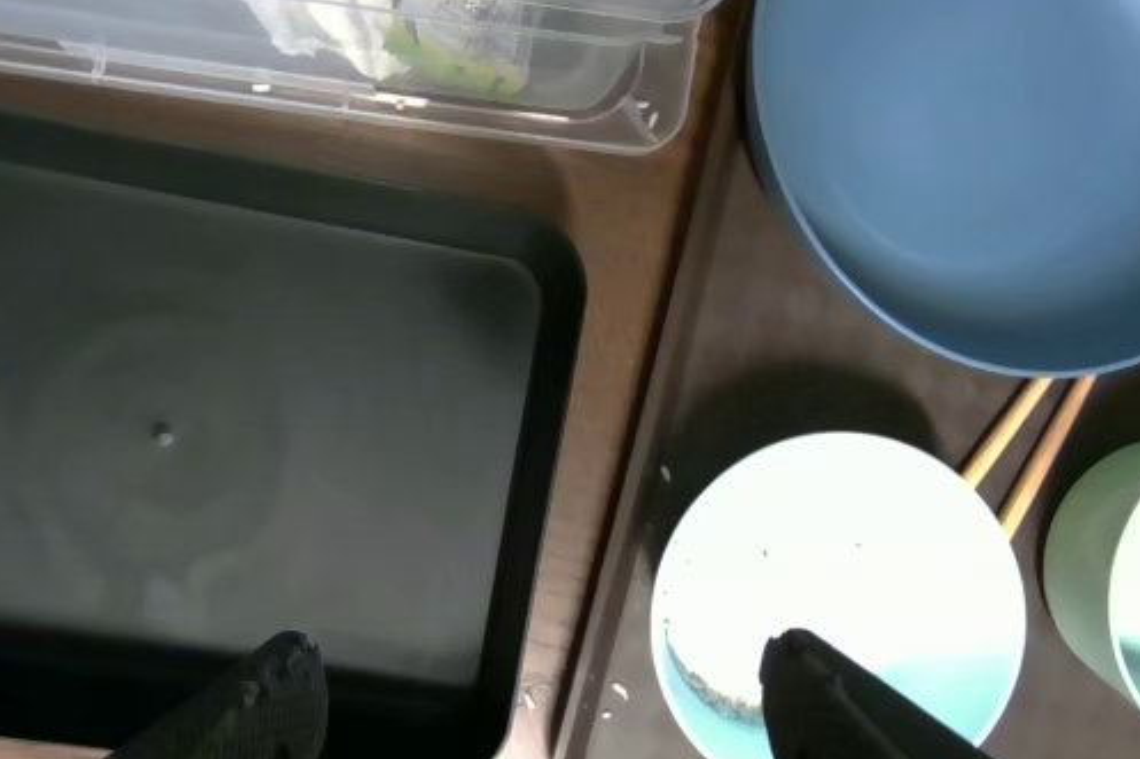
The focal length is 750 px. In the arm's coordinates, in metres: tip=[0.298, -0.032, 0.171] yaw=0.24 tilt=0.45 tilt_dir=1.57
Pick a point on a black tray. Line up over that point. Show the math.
Black tray: pixel (189, 368)
Spot straight below the gripper: (478, 489)
Error right in the picture ≈ -0.105 m
Error up in the picture ≈ 0.044 m
Picture right, in the arm's axes = (cos(yaw), sin(yaw)) = (cos(0.24), sin(0.24)) = (0.971, 0.238)
Picture up, in the arm's axes = (-sin(yaw), cos(yaw)) = (-0.238, 0.971)
Move = error right · picture right + error up · picture up = -0.105 · (0.971, 0.238) + 0.044 · (-0.238, 0.971) = (-0.112, 0.018) m
Goal = tip + move = (0.298, -0.032) + (-0.112, 0.018) = (0.186, -0.014) m
Distance to move = √((-0.112)² + 0.018²) = 0.113 m
Lined up before moving (within 0.02 m)? 0.113 ≥ 0.02, so no
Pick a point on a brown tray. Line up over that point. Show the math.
Brown tray: pixel (785, 363)
Spot straight below the gripper: (478, 489)
Error right in the picture ≈ 0.117 m
Error up in the picture ≈ 0.049 m
Picture right, in the arm's axes = (cos(yaw), sin(yaw)) = (cos(0.24), sin(0.24)) = (0.971, 0.238)
Picture up, in the arm's axes = (-sin(yaw), cos(yaw)) = (-0.238, 0.971)
Move = error right · picture right + error up · picture up = 0.117 · (0.971, 0.238) + 0.049 · (-0.238, 0.971) = (0.102, 0.075) m
Goal = tip + move = (0.298, -0.032) + (0.102, 0.075) = (0.400, 0.043) m
Distance to move = √(0.102² + 0.075²) = 0.127 m
Lined up before moving (within 0.02 m)? 0.127 ≥ 0.02, so no
